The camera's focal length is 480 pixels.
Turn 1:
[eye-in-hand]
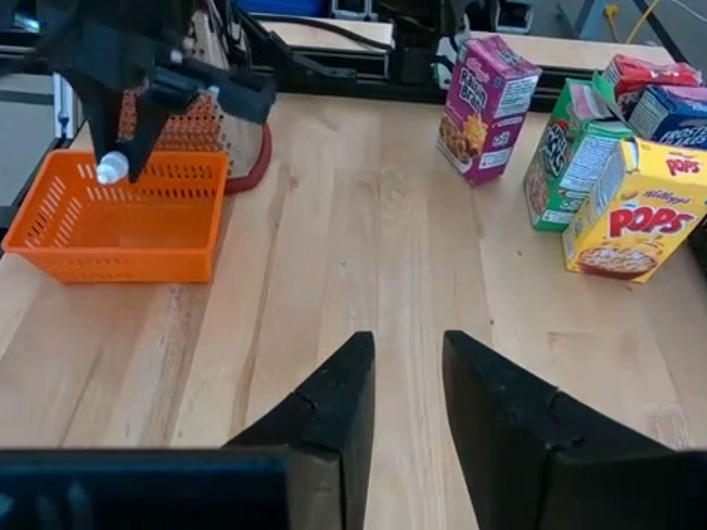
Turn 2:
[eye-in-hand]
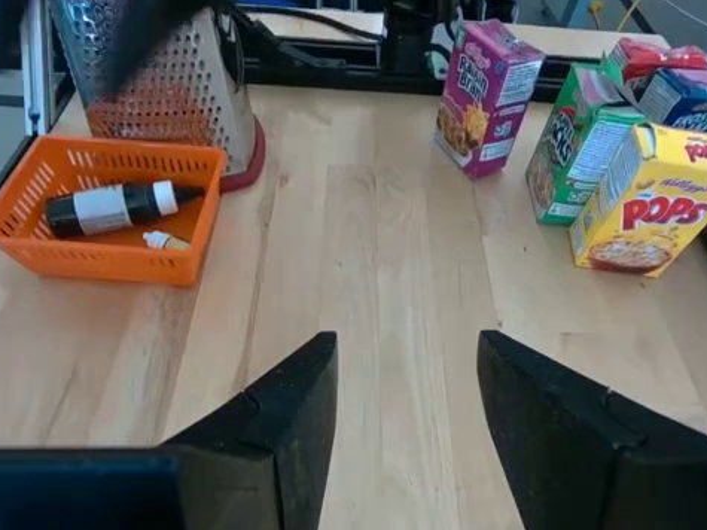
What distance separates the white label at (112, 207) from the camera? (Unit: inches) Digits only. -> 15.0
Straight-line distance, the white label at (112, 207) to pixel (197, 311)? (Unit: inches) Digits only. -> 4.3
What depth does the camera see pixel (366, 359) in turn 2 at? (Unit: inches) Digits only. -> 13.7
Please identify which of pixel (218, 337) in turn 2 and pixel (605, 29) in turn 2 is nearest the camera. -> pixel (218, 337) in turn 2
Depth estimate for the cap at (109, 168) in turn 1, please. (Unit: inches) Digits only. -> 12.7
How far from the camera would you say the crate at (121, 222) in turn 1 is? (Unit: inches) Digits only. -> 17.3
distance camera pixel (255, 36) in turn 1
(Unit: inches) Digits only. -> 20.9
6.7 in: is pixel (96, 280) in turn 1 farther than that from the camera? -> yes
